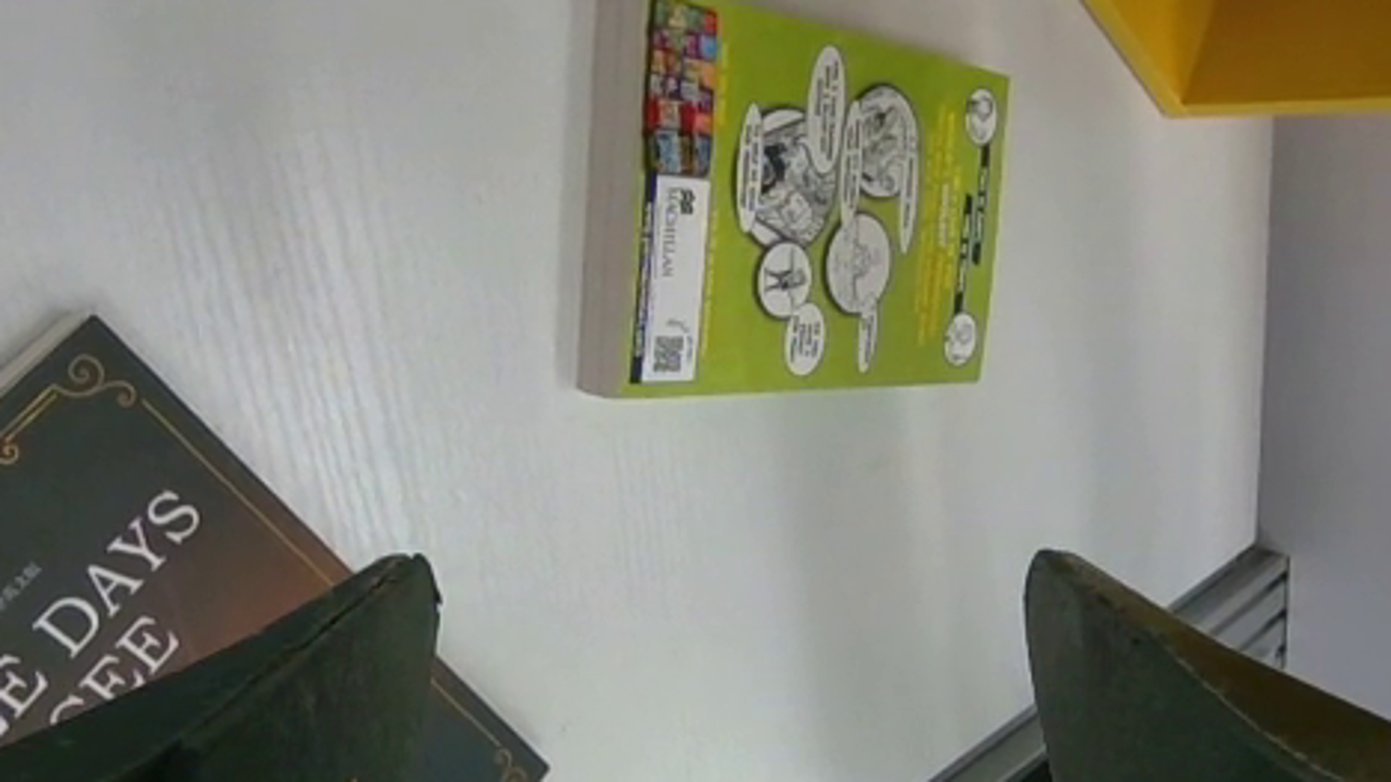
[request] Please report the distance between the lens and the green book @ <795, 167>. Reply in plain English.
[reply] Somewhere near 40.9 centimetres.
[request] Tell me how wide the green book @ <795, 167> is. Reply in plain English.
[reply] Looks like 12.8 centimetres.
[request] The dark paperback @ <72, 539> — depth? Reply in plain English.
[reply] Roughly 27.9 centimetres from the viewpoint.
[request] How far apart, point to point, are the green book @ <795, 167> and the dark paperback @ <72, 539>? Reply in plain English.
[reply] About 25.4 centimetres.
